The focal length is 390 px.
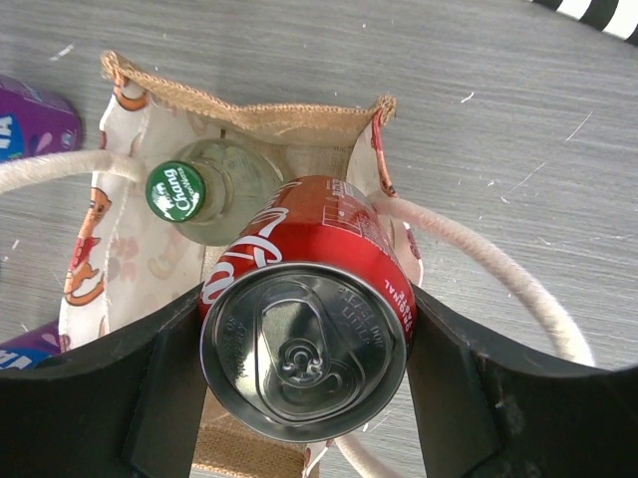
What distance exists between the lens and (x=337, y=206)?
0.431 feet

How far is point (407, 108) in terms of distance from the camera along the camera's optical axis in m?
0.319

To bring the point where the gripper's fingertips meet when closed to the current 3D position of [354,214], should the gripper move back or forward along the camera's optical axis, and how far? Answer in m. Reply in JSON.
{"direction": "back", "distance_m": 0.022}

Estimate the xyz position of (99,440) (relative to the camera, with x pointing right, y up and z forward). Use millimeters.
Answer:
(-38, -35, 68)

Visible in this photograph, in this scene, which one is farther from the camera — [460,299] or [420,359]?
[460,299]

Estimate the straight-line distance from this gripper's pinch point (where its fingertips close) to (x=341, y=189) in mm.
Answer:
43

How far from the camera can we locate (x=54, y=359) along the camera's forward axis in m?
0.076

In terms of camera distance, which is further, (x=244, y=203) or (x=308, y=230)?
(x=244, y=203)

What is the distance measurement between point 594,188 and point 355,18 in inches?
9.42

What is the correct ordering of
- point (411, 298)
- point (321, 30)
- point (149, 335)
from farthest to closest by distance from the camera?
point (321, 30) → point (411, 298) → point (149, 335)

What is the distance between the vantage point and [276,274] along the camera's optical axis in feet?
0.318

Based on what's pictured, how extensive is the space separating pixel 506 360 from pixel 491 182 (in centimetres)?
28.2

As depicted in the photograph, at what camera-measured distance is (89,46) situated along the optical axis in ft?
1.073

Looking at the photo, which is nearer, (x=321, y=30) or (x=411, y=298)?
(x=411, y=298)

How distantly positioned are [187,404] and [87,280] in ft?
0.425

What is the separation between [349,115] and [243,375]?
4.75 inches

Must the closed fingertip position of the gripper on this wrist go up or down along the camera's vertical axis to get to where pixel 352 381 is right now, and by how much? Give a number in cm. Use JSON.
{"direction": "down", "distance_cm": 1.9}

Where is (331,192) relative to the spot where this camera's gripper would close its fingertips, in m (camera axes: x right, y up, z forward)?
(0.009, 0.037, 0.001)

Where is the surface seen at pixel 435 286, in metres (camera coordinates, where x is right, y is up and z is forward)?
(0.104, -0.037, 0.335)

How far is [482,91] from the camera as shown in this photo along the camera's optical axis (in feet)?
1.029

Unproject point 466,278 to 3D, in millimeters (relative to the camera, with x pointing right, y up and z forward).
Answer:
(130, -30, 332)

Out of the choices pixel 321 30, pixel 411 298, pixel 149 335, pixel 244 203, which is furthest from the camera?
pixel 321 30

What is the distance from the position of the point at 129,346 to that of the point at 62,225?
1.060 ft

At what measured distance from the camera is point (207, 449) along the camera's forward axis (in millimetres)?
208

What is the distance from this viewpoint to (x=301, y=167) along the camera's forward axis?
32.3 cm

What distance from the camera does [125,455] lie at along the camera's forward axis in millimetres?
77

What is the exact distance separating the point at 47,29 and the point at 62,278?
0.704 feet
